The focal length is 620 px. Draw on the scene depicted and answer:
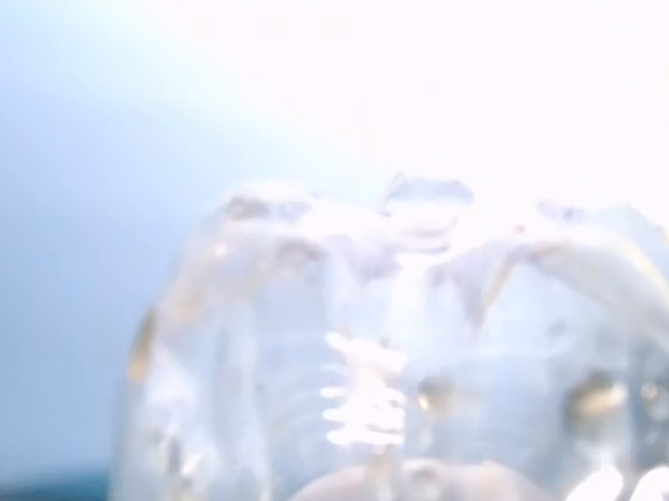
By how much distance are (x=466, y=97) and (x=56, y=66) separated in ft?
0.701

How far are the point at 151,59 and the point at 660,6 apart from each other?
10.46 inches

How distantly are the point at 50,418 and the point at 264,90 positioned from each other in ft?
1.018

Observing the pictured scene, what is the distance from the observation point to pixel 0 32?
32.4cm

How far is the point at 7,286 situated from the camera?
422 mm

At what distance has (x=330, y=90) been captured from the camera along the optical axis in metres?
0.339

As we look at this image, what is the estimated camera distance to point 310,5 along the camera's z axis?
311 mm

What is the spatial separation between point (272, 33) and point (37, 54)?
0.383 ft

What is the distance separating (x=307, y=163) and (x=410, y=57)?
0.272 ft

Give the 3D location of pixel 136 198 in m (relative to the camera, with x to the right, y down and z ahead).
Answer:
(-0.112, -0.029, 0.380)

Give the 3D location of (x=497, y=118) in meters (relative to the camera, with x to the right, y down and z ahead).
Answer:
(0.095, -0.070, 0.344)

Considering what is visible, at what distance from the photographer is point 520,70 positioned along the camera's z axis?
12.86 inches

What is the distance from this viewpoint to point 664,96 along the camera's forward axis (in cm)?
33.3

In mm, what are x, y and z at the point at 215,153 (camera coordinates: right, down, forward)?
(-65, -51, 362)

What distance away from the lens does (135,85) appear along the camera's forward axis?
34.0cm

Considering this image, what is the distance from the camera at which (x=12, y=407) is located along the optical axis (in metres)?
0.496

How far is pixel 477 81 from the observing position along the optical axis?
0.331 metres
